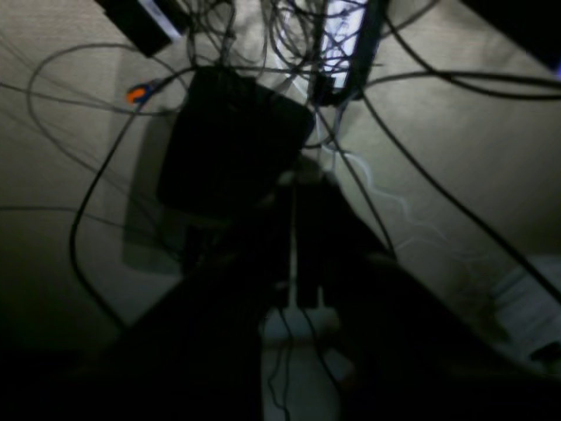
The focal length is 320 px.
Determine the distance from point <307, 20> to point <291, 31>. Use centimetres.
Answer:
1.4
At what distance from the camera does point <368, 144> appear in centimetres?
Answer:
30.3
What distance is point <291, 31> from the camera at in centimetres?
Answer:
24.3
